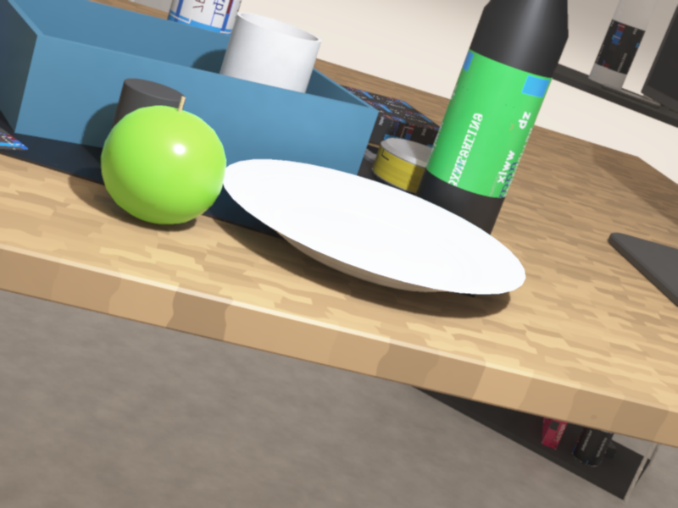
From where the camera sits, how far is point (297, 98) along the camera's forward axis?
0.88 meters

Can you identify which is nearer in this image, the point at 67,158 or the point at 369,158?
the point at 67,158

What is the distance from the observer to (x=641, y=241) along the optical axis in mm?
1098

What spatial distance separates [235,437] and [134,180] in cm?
168.0

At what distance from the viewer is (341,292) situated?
2.296 feet

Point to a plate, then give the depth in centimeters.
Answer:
[372,229], 83.8 centimeters

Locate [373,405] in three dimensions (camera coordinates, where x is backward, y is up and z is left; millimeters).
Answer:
(-2649, -380, -86)

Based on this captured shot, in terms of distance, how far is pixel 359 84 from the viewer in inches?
59.84

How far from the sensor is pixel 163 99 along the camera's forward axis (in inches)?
29.55

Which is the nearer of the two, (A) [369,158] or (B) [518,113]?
(B) [518,113]

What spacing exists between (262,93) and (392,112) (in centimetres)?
36.0

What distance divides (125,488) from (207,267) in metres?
1.42

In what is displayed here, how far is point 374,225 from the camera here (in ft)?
2.78

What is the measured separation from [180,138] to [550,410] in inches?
11.61

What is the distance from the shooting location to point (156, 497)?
1.99 meters

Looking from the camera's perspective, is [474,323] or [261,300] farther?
[474,323]

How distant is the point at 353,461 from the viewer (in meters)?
2.35

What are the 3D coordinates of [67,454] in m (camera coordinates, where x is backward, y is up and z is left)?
(-2.024, -0.383, 0.519)
